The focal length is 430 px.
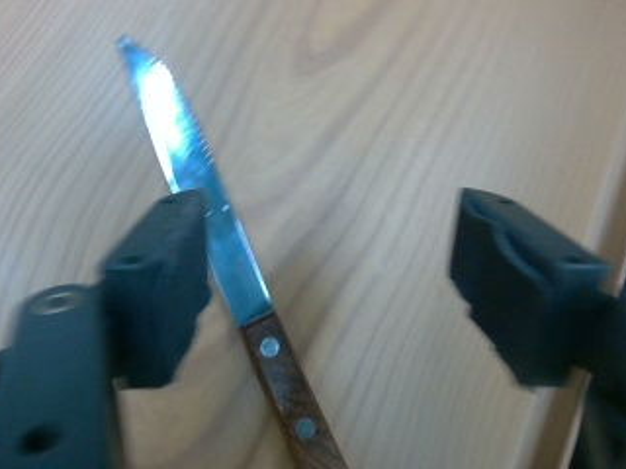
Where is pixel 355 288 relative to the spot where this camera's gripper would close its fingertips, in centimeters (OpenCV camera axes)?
(0.8, 1.7, 4.1)

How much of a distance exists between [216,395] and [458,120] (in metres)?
0.138

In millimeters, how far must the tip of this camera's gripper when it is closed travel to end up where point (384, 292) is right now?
50

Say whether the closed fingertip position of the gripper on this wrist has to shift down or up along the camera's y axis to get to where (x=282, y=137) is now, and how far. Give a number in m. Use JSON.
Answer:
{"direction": "up", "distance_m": 0.038}

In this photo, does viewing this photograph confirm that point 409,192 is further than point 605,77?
No

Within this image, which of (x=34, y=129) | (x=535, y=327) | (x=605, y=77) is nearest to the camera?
(x=535, y=327)

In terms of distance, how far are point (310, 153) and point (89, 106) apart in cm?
7.8

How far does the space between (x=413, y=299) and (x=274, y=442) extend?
69mm

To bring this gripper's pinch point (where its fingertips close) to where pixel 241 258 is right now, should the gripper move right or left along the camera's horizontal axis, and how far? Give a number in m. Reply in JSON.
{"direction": "left", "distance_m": 0.030}

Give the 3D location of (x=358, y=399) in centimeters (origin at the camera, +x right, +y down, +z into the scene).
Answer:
(1.6, 5.7, 14.7)

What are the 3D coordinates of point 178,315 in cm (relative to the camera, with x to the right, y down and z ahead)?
(-2.5, 1.5, 7.9)

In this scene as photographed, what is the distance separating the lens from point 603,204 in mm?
179

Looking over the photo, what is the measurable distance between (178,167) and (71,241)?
0.042m

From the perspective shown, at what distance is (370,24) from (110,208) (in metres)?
0.122

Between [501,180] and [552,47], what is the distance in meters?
0.069

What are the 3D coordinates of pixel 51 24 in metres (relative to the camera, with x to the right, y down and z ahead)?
(-0.091, -0.073, 0.144)

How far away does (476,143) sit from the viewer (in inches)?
6.79

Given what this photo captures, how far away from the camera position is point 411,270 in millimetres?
158

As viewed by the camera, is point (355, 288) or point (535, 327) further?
point (355, 288)

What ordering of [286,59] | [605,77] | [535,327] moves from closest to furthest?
[535,327] → [286,59] → [605,77]

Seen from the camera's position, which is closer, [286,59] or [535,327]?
[535,327]

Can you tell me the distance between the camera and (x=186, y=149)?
14.6 centimetres

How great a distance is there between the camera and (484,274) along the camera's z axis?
0.087 metres

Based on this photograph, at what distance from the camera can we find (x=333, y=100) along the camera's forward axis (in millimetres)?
162

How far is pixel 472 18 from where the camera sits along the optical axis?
0.594ft

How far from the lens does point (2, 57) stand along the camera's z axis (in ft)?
0.456

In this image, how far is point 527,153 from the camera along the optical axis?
17.7 cm
